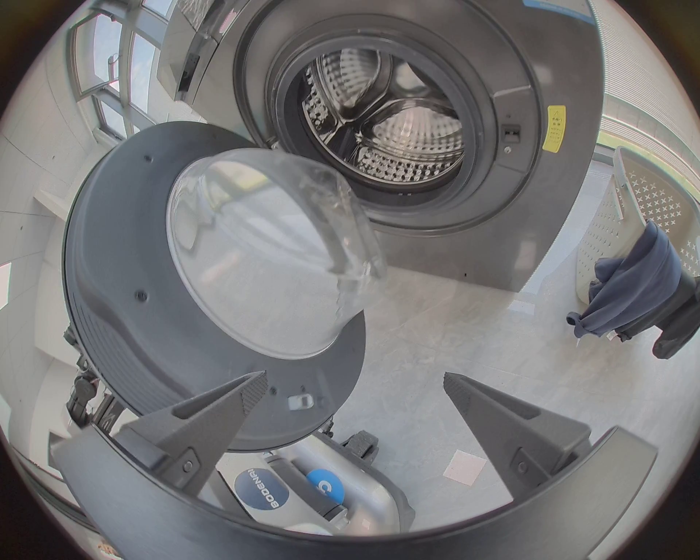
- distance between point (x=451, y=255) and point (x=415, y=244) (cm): 9.1
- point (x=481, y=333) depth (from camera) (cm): 45.3
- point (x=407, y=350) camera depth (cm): 54.4
